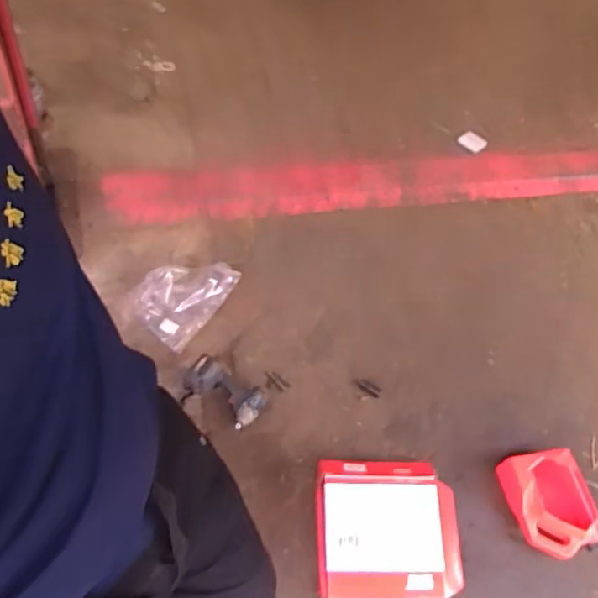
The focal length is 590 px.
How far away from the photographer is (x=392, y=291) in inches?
79.63

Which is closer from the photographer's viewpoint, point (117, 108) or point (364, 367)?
point (364, 367)

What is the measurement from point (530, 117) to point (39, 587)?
108.19 inches

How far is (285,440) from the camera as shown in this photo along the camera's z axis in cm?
166.4

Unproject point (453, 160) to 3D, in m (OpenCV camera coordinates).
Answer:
(0.602, -0.538, 2.361)

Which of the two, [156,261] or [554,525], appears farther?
[156,261]

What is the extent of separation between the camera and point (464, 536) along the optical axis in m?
1.568

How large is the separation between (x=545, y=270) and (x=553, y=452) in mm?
781

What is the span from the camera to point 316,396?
1.788 m

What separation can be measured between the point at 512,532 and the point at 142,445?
1.391 m

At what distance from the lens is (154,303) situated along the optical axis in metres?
1.895

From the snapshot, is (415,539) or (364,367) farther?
(364,367)

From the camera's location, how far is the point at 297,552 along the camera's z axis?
4.940 ft

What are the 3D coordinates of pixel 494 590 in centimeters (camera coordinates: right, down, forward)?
(50.2, 74.9, 149.9)

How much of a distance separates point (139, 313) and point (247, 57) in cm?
137.0

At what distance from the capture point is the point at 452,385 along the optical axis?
72.32 inches

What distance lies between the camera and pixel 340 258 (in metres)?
2.072

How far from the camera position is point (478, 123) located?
2582 millimetres

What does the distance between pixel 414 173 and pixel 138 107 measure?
1.131 metres

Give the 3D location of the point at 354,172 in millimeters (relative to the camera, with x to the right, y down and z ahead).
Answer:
(208, -471, 2253)

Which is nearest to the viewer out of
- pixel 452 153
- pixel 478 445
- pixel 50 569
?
pixel 50 569

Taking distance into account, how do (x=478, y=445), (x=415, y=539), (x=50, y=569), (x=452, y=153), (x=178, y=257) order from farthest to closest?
(x=452, y=153)
(x=178, y=257)
(x=478, y=445)
(x=415, y=539)
(x=50, y=569)

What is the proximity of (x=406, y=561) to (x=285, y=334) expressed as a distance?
777mm
